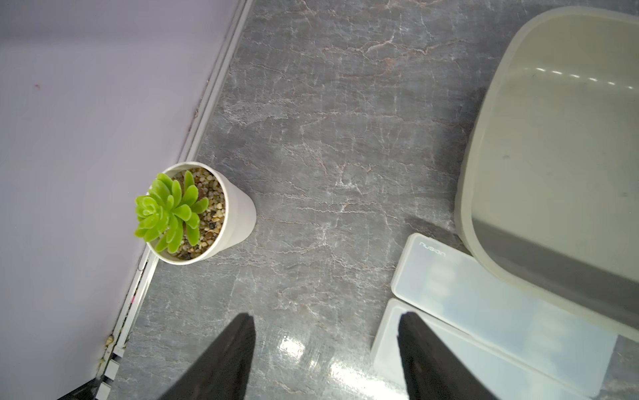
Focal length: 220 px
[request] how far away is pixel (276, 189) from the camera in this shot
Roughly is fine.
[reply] 12 inches
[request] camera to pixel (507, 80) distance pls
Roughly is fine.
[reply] 11 inches
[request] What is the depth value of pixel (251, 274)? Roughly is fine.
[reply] 11 inches
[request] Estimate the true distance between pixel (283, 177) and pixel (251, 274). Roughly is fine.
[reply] 5 inches
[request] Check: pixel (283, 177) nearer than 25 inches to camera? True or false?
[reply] true
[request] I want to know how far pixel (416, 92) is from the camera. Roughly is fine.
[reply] 11 inches
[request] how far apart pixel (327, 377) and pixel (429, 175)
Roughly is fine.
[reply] 10 inches
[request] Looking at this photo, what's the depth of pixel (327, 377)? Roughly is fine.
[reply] 10 inches
